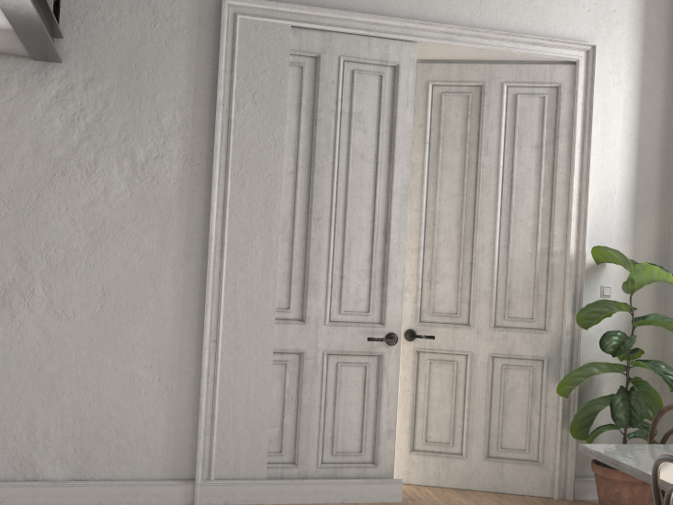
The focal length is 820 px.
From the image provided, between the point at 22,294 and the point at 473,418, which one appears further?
the point at 473,418

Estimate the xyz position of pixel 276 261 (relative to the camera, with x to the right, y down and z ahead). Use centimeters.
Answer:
(-35, 5, 481)

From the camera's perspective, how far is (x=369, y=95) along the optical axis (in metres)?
4.99

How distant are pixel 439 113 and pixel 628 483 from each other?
260cm

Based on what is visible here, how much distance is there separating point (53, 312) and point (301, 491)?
5.74 feet

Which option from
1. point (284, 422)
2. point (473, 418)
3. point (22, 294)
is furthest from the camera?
point (473, 418)

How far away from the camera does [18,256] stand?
14.8ft

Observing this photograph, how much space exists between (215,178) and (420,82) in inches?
63.5

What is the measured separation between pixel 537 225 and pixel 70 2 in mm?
3110

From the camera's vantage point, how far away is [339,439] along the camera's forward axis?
492 centimetres

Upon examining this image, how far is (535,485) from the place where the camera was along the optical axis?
5.20 metres

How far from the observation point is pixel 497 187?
5.31 metres

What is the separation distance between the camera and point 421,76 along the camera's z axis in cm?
544

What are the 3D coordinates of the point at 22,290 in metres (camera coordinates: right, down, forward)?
(-1.72, 0.21, 4.52)

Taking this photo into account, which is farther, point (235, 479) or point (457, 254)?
point (457, 254)

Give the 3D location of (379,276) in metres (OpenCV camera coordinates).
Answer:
(0.26, 0.15, 4.98)

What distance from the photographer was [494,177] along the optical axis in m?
5.32

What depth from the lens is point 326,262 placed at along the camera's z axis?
4.90m

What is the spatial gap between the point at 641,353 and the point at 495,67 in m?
2.06

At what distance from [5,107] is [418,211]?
8.42 feet

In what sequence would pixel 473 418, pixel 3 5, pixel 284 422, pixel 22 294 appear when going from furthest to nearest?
1. pixel 473 418
2. pixel 284 422
3. pixel 22 294
4. pixel 3 5

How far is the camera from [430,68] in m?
5.43
